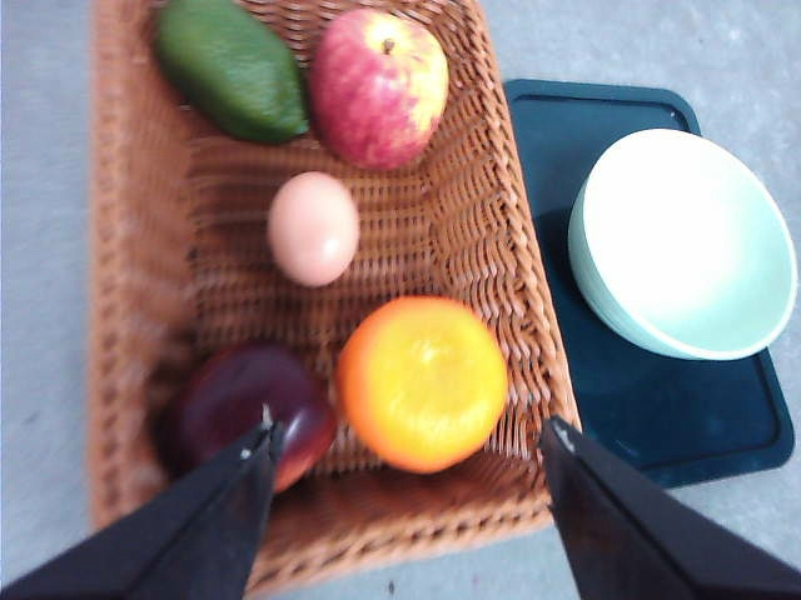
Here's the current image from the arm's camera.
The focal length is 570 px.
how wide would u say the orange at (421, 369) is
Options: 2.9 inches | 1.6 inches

2.9 inches

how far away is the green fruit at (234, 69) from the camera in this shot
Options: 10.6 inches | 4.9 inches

10.6 inches

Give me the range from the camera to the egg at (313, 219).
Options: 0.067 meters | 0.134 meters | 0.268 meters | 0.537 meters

0.268 meters

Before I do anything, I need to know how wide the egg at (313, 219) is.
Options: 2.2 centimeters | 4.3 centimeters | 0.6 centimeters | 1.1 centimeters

4.3 centimeters

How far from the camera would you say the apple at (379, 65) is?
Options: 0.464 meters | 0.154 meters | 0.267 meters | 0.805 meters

0.267 meters

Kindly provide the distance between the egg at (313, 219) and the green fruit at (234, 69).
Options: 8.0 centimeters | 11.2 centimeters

8.0 centimeters

